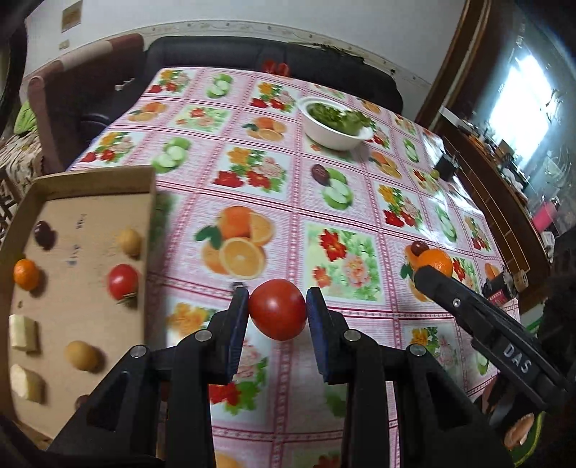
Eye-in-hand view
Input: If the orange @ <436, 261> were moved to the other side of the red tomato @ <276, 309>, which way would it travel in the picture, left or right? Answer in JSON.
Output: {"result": "left"}
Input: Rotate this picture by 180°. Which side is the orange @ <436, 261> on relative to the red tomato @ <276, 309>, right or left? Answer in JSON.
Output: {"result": "left"}
